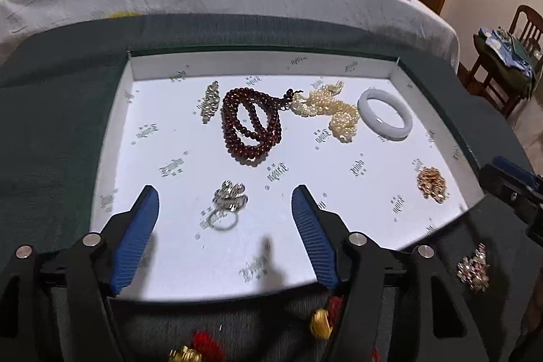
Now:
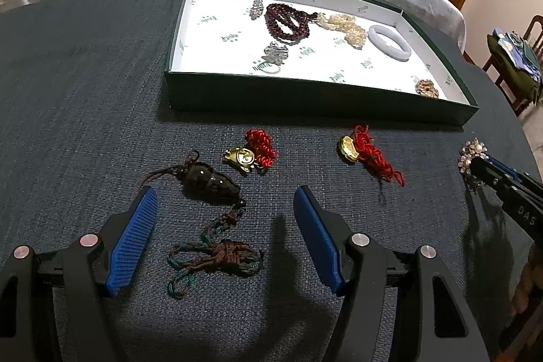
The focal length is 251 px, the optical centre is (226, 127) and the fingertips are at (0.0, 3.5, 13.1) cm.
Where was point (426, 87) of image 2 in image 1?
[431, 179]
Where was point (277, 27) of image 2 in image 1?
[236, 139]
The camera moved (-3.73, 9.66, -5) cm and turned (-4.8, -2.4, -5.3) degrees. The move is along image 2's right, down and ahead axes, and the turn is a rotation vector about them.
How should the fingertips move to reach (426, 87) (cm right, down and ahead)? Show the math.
Match in image 1: (431, 179)
Lens distortion: too large to triangulate
Depth ≈ 21.4 cm
Right of the camera ≈ 22.7 cm
Down from the camera ≈ -4.5 cm
From the fingertips = (right, down, depth) - fingertips = (22.7, -4.5, 21.4) - (0.0, 3.5, 13.1) = (22.7, -8.0, 8.3) cm
Between the fingers? no
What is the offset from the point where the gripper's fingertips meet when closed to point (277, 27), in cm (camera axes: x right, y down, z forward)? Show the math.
Match in image 1: (236, 139)
Lens distortion: too large to triangulate
Depth ≈ 23.9 cm
Right of the camera ≈ 5.3 cm
Down from the camera ≈ -10.3 cm
From the fingertips = (right, down, depth) - fingertips = (5.3, -10.3, 23.9) - (0.0, 3.5, 13.1) = (5.3, -13.8, 10.8) cm
Between the fingers? no
